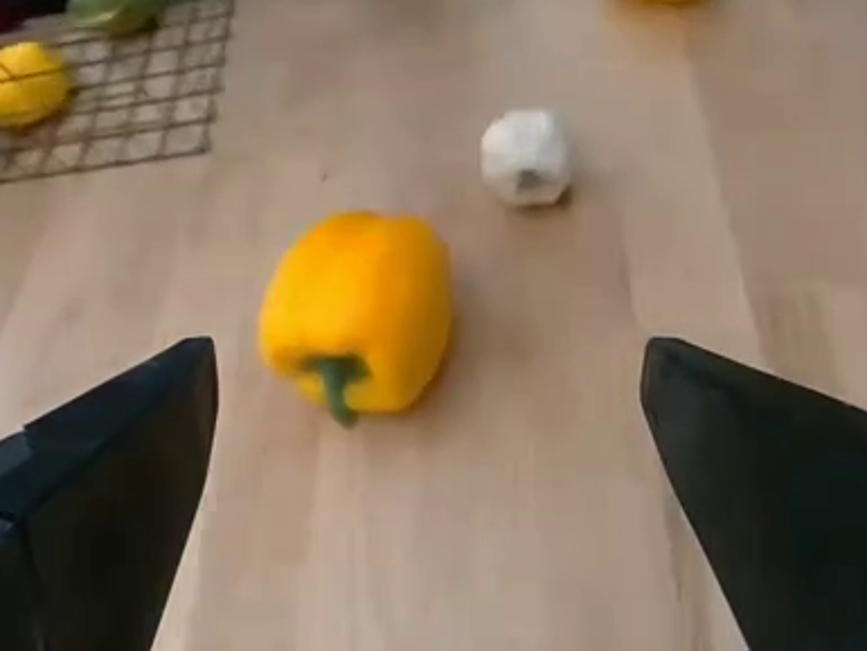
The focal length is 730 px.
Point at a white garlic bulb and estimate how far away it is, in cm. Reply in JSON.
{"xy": [523, 140], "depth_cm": 33.6}
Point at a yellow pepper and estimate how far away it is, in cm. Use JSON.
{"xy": [356, 296], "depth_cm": 27.5}
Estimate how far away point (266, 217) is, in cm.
40.1
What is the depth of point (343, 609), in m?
0.282
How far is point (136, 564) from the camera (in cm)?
7.9
